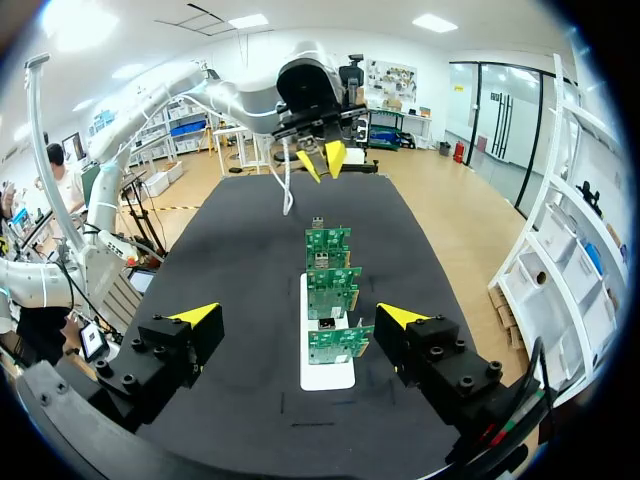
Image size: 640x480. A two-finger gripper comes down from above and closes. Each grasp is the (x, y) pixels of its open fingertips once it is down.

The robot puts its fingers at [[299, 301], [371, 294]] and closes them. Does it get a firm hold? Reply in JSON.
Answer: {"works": false, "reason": "misses"}

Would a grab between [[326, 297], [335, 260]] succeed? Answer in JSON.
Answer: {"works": true}

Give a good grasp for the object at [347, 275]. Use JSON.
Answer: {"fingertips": [[300, 277], [367, 279]]}

